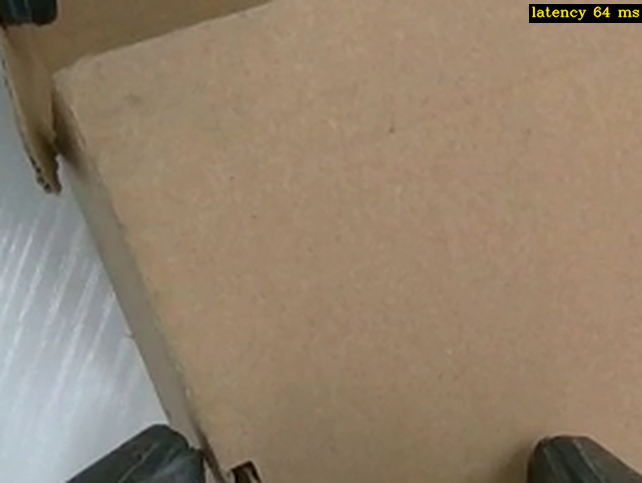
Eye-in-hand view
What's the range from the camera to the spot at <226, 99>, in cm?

About 14.3 cm from the camera.

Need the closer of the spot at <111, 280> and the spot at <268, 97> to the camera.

It looks like the spot at <268, 97> is nearer.

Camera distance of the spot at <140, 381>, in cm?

19.6 cm or so.

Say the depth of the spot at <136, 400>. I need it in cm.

Estimated at 19.5 cm.

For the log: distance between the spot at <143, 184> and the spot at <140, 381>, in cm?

It comes to 6.9 cm.

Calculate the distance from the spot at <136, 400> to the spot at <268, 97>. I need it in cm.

My estimate is 7.9 cm.

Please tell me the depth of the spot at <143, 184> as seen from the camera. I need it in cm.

Depth: 13.9 cm.

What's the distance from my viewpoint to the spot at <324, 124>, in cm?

It's roughly 14.6 cm from the lens.

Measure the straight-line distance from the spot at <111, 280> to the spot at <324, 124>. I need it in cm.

Around 6.6 cm.

